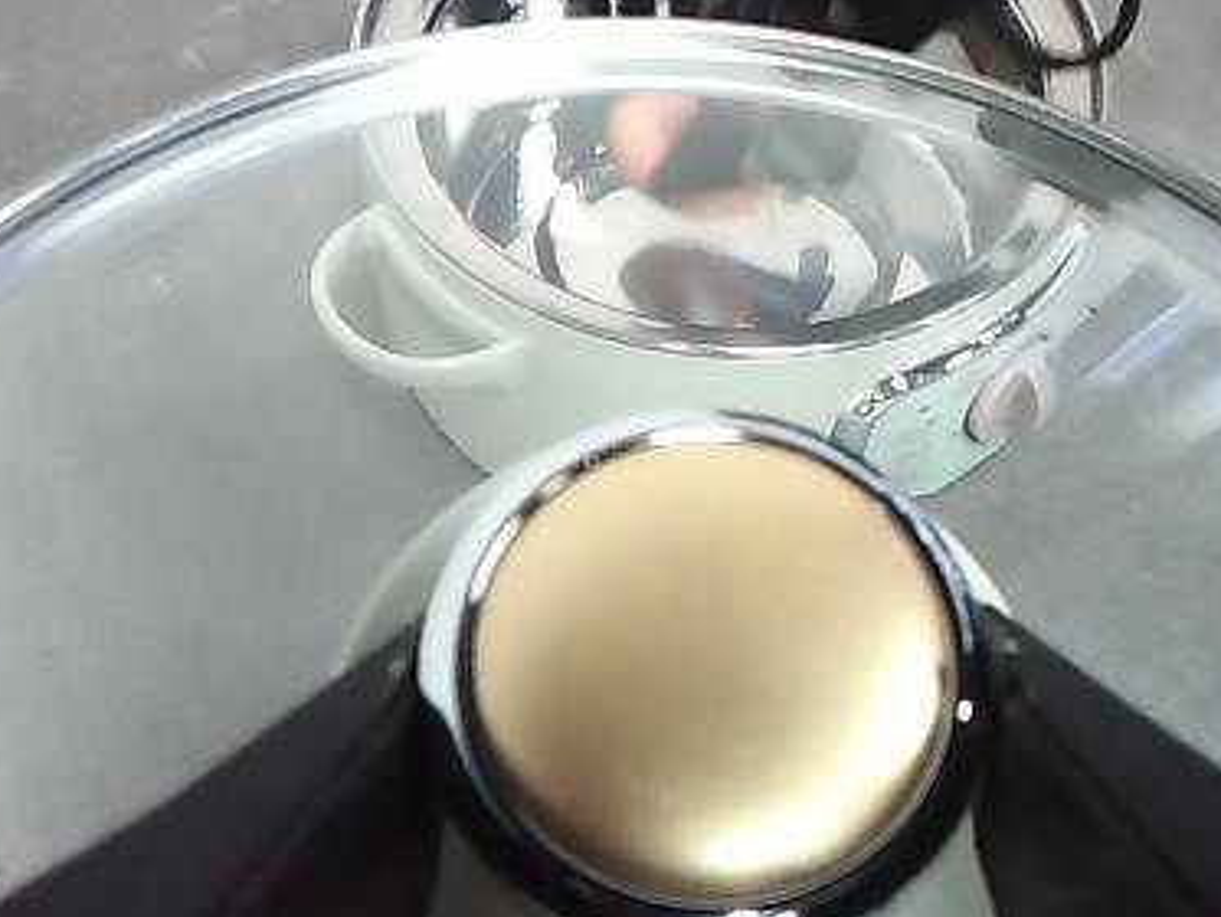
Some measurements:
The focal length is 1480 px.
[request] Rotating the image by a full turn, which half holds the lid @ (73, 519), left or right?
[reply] left
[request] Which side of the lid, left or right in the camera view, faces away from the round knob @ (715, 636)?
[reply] left
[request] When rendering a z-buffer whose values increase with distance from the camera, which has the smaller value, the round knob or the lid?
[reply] the round knob
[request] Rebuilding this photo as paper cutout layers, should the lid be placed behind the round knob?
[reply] yes
